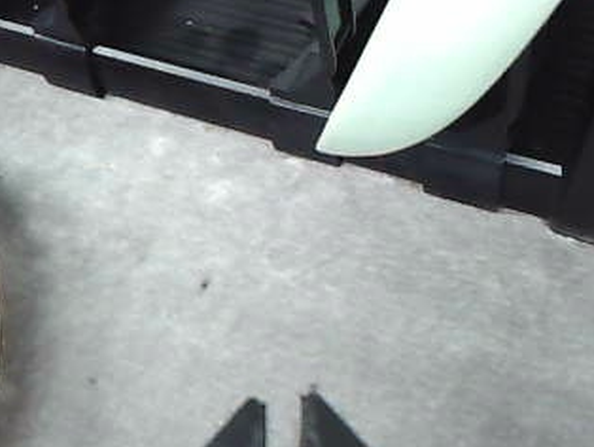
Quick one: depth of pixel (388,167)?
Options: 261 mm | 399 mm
261 mm
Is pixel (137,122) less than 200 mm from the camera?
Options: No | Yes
No
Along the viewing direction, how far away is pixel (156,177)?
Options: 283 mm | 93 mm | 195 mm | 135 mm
283 mm
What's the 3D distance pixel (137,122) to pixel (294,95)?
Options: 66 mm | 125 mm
66 mm
